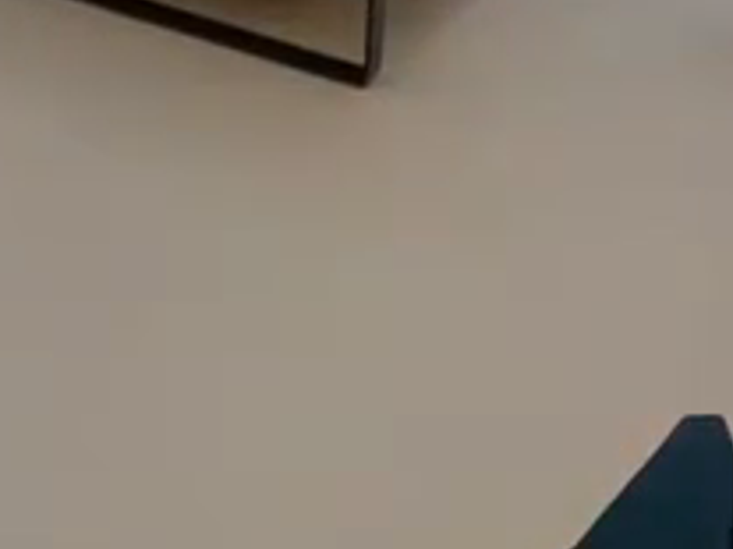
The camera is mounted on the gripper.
Out of point (164, 412) and point (702, 540), the one further from the camera is point (164, 412).
Out of point (150, 228) and point (1, 522), the one further from the camera is point (150, 228).
In camera coordinates, point (214, 341) has a depth of 29.1 centimetres.
A straight line from point (65, 256) to point (550, 409) would be 12.8 centimetres long.
